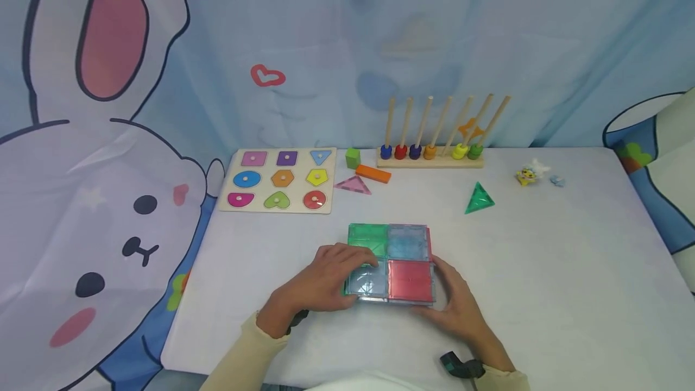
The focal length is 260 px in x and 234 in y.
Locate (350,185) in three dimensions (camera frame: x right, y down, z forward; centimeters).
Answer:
(3.2, -2.8, 67.4)

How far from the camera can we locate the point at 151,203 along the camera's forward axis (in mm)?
481

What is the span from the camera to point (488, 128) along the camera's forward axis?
1.857 feet

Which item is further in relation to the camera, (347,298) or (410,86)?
(410,86)

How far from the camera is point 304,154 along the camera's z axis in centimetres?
73.6

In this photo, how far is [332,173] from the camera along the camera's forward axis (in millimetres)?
691

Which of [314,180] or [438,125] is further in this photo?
[314,180]

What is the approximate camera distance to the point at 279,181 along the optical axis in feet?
2.30

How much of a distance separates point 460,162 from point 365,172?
0.24m

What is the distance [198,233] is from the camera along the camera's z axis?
62.1 centimetres

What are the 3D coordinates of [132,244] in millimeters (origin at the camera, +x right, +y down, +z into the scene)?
(-361, 98, 456)

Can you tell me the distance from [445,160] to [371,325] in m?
0.46

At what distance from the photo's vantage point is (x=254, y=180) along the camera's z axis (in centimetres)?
71.4

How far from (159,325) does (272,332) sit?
309 millimetres

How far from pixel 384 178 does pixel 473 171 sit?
0.22 meters

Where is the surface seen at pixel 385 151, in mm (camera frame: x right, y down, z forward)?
(122, -123, 668)

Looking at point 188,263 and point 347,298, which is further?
point 188,263

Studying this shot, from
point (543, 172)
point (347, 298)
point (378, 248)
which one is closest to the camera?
point (347, 298)

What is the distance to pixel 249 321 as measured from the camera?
400mm

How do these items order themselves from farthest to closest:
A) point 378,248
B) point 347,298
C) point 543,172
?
point 543,172 → point 378,248 → point 347,298

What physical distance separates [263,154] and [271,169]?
0.221 feet

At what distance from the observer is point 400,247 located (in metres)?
0.50

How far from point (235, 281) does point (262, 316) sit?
0.702 feet
